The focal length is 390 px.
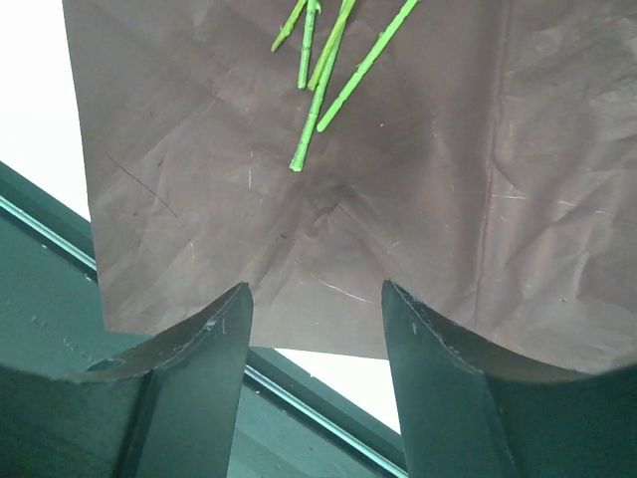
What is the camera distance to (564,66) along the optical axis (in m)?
0.208

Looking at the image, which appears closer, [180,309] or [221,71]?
[221,71]

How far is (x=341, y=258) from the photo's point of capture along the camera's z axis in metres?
0.254

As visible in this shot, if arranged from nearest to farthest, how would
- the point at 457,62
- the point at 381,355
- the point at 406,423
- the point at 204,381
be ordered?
1. the point at 204,381
2. the point at 406,423
3. the point at 457,62
4. the point at 381,355

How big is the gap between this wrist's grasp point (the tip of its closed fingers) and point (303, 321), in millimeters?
125

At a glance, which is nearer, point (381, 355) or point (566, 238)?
point (566, 238)

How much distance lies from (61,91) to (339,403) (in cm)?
28.9

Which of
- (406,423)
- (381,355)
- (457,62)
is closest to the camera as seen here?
(406,423)

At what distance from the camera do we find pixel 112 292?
28.5cm

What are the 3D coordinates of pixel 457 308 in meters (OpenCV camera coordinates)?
(0.089, 0.041, 0.250)

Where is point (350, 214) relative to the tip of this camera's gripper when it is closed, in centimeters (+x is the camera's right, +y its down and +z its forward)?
(2.1, -3.6, 9.6)

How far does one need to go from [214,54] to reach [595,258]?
0.259 metres

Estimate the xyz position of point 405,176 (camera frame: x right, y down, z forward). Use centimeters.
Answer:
(5.2, -4.1, 23.5)

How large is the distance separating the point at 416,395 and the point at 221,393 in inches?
2.00

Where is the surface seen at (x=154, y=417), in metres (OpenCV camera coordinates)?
(-0.026, 0.028, 0.062)

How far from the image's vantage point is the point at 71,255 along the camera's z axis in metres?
0.286

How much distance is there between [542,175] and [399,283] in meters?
0.105

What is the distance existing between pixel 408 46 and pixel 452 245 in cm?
11.9

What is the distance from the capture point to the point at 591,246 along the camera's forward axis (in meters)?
0.227

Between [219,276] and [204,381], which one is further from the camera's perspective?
[219,276]

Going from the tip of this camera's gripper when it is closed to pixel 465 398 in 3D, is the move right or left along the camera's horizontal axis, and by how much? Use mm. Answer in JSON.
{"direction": "right", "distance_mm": 26}

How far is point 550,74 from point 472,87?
4.1 cm

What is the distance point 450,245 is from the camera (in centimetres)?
24.1

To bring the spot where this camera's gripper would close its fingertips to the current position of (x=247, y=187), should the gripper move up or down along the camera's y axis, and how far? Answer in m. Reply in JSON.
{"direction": "up", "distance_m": 0.054}

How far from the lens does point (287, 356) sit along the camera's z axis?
11.02 inches

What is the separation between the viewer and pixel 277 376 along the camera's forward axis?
0.948ft

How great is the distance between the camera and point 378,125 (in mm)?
230
